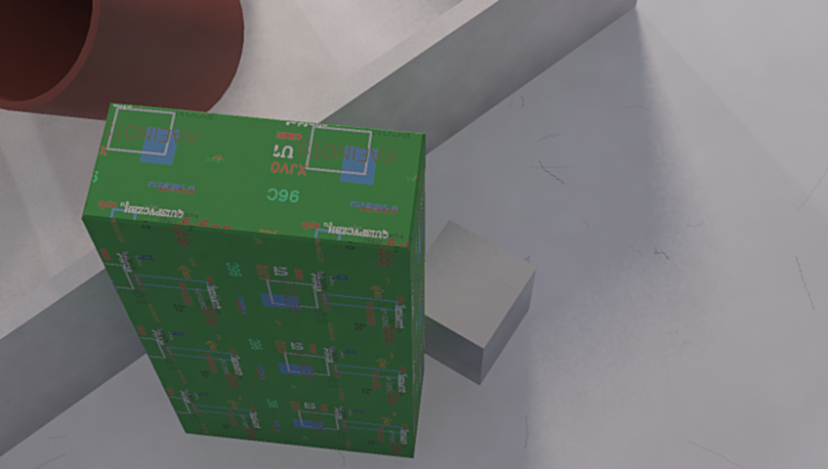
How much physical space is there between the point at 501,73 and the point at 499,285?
0.101m

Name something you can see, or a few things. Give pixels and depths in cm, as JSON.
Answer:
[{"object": "cube", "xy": [473, 300], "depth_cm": 48.0}]

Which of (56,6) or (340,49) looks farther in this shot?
(340,49)

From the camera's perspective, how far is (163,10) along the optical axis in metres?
0.450

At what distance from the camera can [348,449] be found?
491mm

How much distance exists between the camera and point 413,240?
0.348 meters

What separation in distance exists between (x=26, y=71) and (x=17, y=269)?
8.6 centimetres

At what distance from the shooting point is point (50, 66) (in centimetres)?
49.1

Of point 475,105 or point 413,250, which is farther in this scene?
point 475,105

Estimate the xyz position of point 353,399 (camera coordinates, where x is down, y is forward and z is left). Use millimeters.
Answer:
(54, 441, 20)

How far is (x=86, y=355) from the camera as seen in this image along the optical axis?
480 mm

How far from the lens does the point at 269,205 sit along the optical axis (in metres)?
0.344

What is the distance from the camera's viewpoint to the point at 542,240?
1.744 ft

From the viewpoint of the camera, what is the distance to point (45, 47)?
49.2 cm

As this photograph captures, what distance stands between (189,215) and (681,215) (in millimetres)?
253

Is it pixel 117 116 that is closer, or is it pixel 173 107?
pixel 117 116

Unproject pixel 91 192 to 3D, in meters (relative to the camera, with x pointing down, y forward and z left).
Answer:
(-0.011, 0.346, 0.083)

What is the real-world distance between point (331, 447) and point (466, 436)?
0.050 meters
